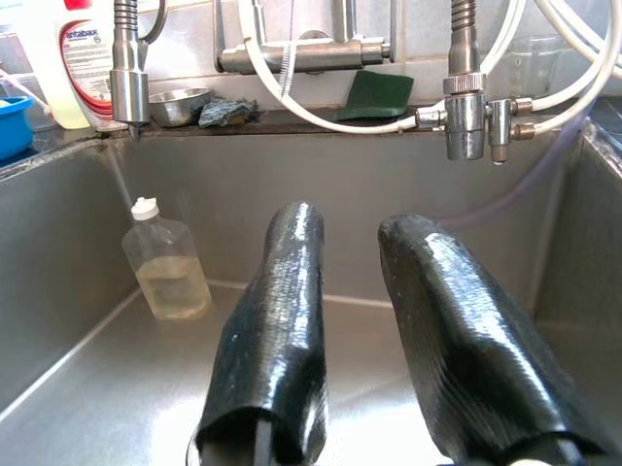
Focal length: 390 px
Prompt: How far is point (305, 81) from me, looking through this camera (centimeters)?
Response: 42.8 centimeters.

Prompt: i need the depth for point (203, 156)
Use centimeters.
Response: It's 45.8 centimeters away.

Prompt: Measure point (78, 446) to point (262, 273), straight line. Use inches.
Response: My estimate is 16.6 inches.

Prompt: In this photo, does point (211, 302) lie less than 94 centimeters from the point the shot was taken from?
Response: yep

